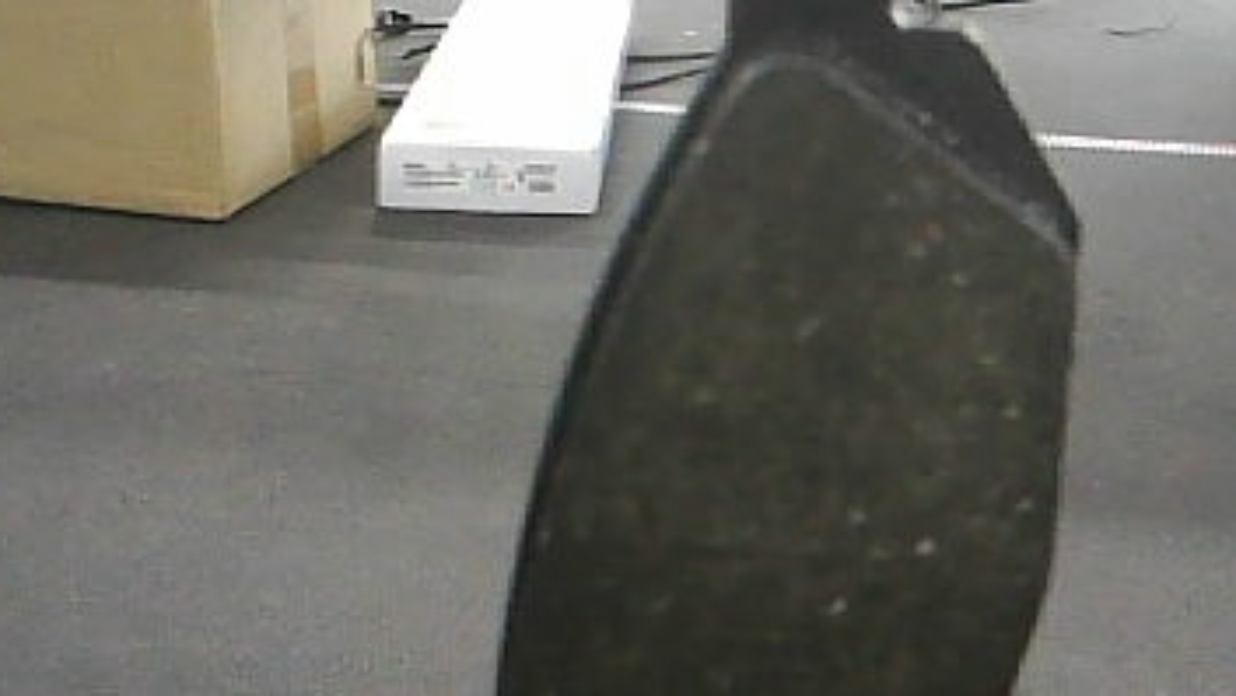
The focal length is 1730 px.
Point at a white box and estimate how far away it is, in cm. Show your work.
Location: (498, 127)
Edge pixels: (414, 87), (613, 98)
Span in pixels = sqrt((613 - 414)^2 + (98 - 87)^2) = 199 px
True span: about 14.0 cm
Depth = focal length * true span / span in pixels = 1730 * 14.0 / 199 = 121.7 cm
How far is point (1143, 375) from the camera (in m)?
0.912
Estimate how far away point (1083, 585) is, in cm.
70.6
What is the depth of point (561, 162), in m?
1.106
